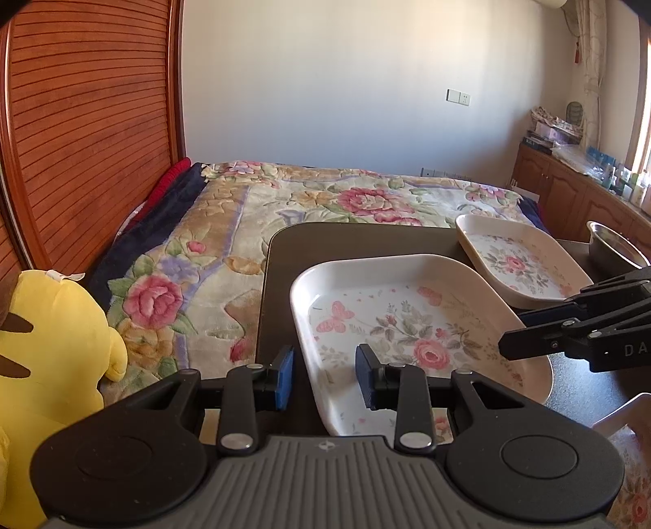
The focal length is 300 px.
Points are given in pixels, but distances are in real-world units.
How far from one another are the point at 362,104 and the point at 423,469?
1948mm

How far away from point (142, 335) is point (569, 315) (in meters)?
0.544

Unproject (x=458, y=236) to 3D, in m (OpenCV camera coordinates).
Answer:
(0.131, -0.048, 0.284)

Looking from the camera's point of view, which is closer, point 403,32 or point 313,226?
point 313,226

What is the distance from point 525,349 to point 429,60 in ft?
6.442

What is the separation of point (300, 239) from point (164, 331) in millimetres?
326

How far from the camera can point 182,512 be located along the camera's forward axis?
0.124ft

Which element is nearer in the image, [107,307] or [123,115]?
[107,307]

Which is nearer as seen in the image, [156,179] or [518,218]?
[156,179]

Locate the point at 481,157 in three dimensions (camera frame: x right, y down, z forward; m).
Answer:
(1.073, -0.889, 1.810)

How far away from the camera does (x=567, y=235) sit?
135.1cm

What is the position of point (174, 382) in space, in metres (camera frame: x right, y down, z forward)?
(-0.050, 0.032, 0.086)

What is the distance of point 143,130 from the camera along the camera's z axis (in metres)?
0.656

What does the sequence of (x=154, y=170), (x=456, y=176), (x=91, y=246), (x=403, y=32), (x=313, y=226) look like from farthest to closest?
(x=456, y=176), (x=403, y=32), (x=154, y=170), (x=91, y=246), (x=313, y=226)

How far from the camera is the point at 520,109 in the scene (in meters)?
1.555

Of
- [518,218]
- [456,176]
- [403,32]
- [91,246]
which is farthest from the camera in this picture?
[456,176]

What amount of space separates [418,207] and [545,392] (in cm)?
95.0

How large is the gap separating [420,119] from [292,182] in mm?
1147

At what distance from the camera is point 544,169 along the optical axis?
4.944ft

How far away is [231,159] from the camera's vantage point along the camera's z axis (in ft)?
5.881

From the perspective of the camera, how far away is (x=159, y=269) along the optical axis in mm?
527

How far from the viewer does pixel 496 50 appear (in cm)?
131.2

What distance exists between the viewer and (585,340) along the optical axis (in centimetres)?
12.5
